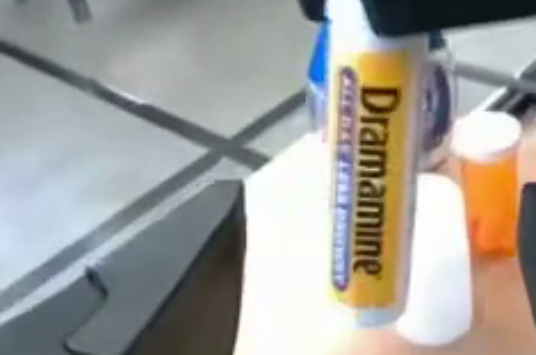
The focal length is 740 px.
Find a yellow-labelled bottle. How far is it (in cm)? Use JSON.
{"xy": [377, 64], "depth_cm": 14.4}
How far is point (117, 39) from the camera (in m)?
3.20
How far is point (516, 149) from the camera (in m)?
0.30
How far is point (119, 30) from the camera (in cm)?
327.3
